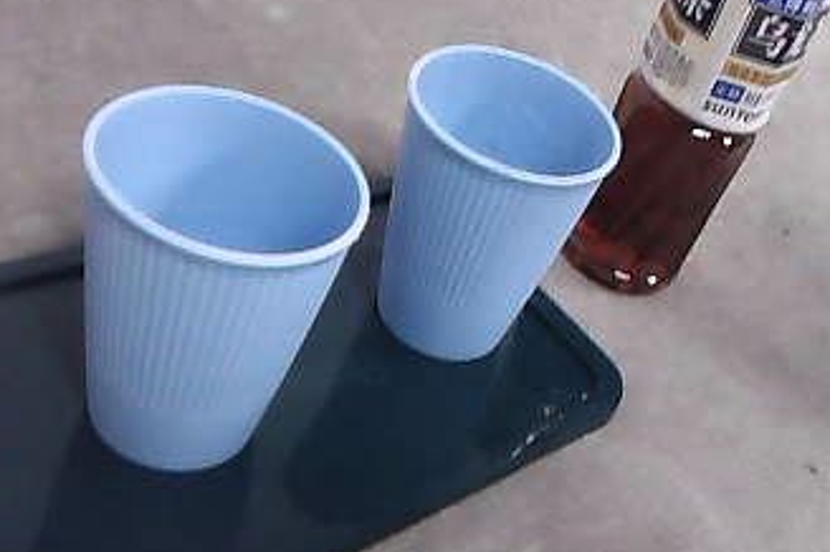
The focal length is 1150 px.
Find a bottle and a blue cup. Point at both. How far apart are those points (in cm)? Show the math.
Bottle: at (745, 3), depth ≈ 45.5 cm
Blue cup: at (223, 201), depth ≈ 39.4 cm
Difference across the image ≈ 20.6 cm
Depth difference = 45.5 - 39.4 = 6.1 cm
Total distance = √(difference across the image² + depth difference²) = √(20.6² + 6.1²) = 21.5 cm
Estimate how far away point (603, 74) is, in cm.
73.4
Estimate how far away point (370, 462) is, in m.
0.430
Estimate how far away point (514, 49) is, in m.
0.714
